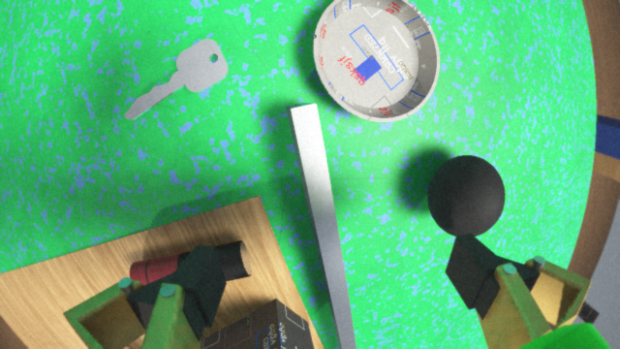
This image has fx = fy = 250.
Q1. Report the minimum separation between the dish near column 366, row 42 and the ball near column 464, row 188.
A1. ~3 cm

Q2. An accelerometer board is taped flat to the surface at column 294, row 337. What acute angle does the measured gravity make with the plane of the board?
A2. ~0 degrees

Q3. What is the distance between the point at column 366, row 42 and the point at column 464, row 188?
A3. ~8 cm

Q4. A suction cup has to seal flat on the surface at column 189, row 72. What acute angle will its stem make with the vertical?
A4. ~0 degrees

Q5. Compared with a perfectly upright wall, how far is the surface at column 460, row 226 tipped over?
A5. ~40 degrees

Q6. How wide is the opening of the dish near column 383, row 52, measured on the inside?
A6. ~6 cm

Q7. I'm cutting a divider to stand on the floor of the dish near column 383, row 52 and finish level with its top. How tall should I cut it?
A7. ~1 cm

